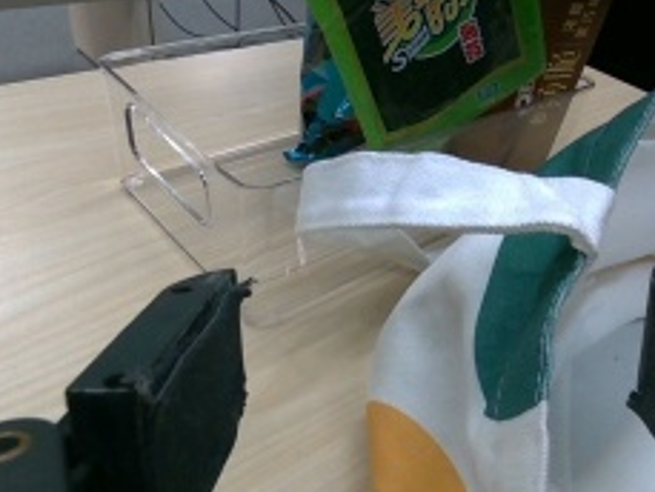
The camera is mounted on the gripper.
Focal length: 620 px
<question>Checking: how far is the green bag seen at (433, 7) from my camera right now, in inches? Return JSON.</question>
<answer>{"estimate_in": 11.7}</answer>
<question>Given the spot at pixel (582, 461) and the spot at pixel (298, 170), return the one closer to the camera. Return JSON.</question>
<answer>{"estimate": "spot at pixel (582, 461)"}</answer>
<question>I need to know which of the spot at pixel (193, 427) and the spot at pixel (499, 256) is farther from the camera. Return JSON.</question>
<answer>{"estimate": "spot at pixel (499, 256)"}</answer>
